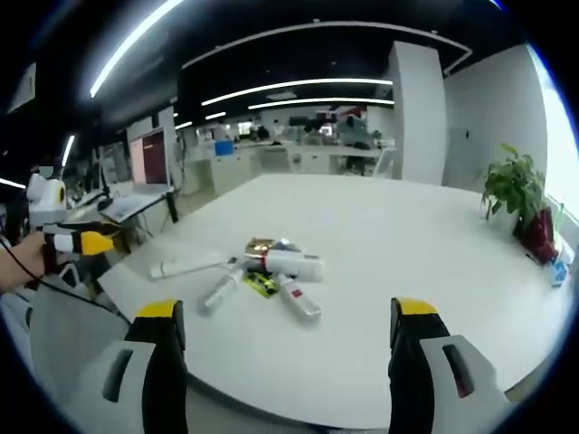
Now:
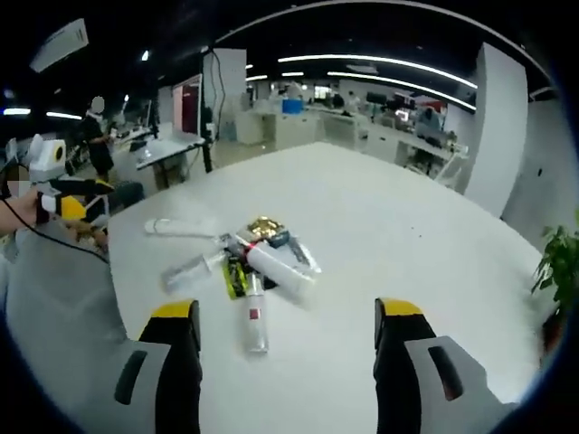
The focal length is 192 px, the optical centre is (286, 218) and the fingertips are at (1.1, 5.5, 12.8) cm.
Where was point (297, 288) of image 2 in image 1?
[312, 272]
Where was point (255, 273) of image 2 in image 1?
[276, 273]
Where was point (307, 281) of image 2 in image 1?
[318, 264]
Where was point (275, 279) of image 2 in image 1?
[293, 272]
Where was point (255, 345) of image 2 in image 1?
[310, 311]
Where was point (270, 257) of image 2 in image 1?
[282, 258]
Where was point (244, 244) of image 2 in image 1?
[257, 257]
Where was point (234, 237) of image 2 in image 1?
[243, 256]
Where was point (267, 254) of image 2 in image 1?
[279, 257]
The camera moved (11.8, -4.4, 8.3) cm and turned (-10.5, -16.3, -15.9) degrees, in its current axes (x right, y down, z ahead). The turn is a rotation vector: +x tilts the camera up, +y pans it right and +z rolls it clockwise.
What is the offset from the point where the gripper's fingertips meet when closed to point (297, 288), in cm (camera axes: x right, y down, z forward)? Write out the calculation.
Match in image 1: (312, 272)
Lens distortion: small
Corrected for the turn = (312, 272) rotated by (10.5, 16.3, 15.9) degrees = (357, 251)
Shift in x = 357 − 297 = 60 px
Pixels from centre = 357 − 286 = 71 px
Depth = (focal length × move right − pixels from centre × move ahead) / shift = (192 × 11.8 − 71 × 8.3) / 60 = (2265.6 − 589.3) / 60 = 1676.3 / 60 = 27.9 cm
Right of the camera ≈ 1.7 cm
Down from the camera ≈ 10.8 cm
Offset = (right, down, depth) − fingertips = (1.7, 10.8, 27.9) − (1.1, 5.5, 12.8) = (0.6, 5.3, 15.1) cm
Between the fingers? no
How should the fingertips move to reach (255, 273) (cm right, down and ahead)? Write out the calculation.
Match in image 1: (276, 273)
Lens distortion: small
Corrected for the turn = (276, 273) rotated by (10.5, 16.3, 15.9) degrees = (320, 240)
Shift in x = 320 − 255 = 65 px
Pixels from centre = 320 − 286 = 34 px
Depth = (focal length × move right − pixels from centre × move ahead) / shift = (192 × 11.8 − 34 × 8.3) / 65 = (2265.6 − 282.2) / 65 = 1983.4 / 65 = 30.5 cm
Right of the camera ≈ -5.0 cm
Down from the camera ≈ 9.1 cm
Offset = (right, down, depth) − fingertips = (-5.0, 9.1, 30.5) − (1.1, 5.5, 12.8) = (-6.1, 3.6, 17.7) cm
Between the fingers? no
